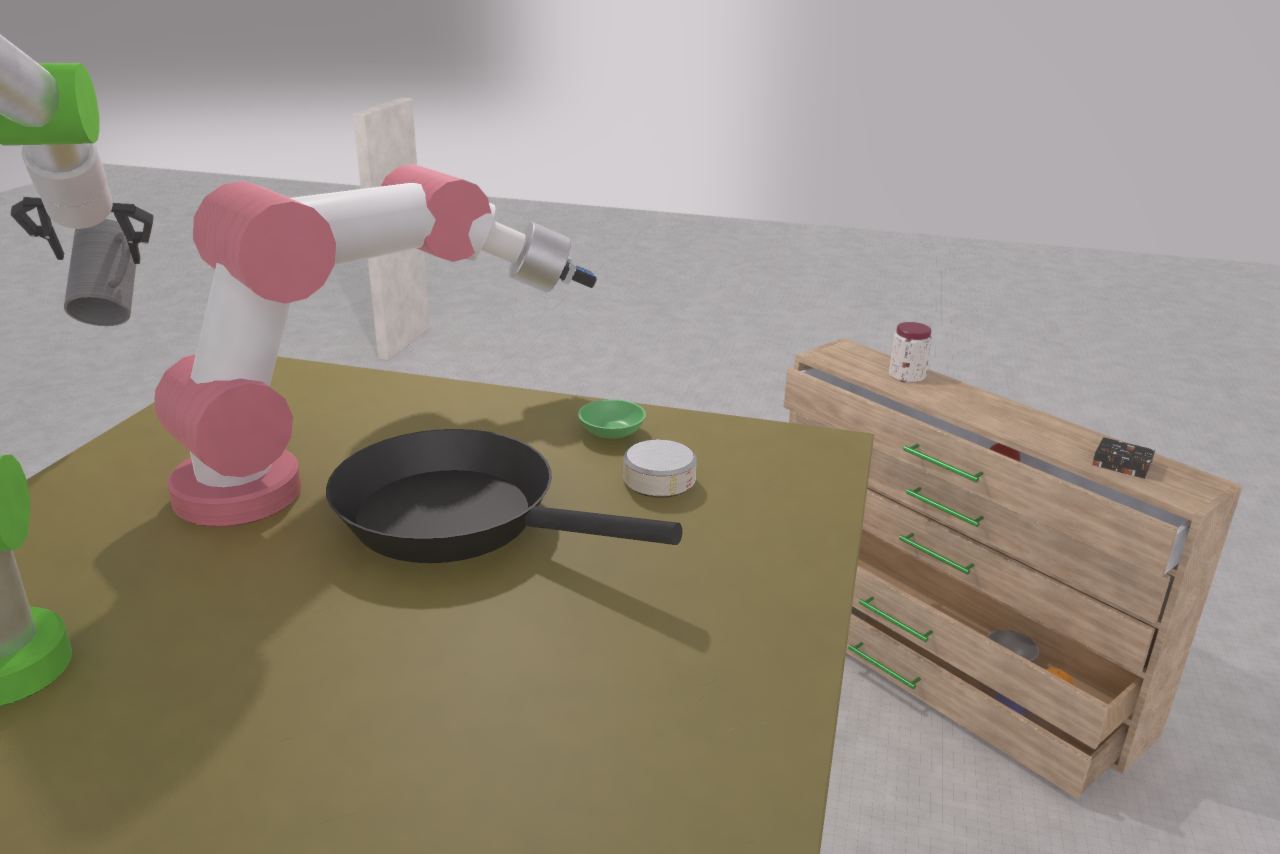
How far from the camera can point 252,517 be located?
1095 millimetres

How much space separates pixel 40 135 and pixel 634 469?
0.689 m

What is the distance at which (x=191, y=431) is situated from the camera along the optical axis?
3.415 feet

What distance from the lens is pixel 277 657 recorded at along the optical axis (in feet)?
2.965

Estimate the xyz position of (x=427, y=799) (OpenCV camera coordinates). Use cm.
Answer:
(-15.9, 27.8, 76.2)

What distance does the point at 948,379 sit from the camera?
2213mm

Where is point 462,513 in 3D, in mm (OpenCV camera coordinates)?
(-195, 95, 1119)

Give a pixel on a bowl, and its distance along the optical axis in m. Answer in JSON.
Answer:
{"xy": [612, 418], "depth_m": 1.334}

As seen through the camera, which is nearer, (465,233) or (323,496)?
(323,496)

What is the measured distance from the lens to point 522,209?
568.2cm

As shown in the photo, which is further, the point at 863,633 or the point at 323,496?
the point at 863,633

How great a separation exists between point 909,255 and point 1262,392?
1.816m

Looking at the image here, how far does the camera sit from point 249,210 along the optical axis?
1.011m

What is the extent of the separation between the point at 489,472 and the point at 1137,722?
140.9cm

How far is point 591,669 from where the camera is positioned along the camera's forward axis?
89.7 centimetres

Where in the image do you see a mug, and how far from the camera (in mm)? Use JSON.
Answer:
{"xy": [100, 276], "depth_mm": 1243}

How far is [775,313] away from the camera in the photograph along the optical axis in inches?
167.35

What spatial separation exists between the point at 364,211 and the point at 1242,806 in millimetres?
1876
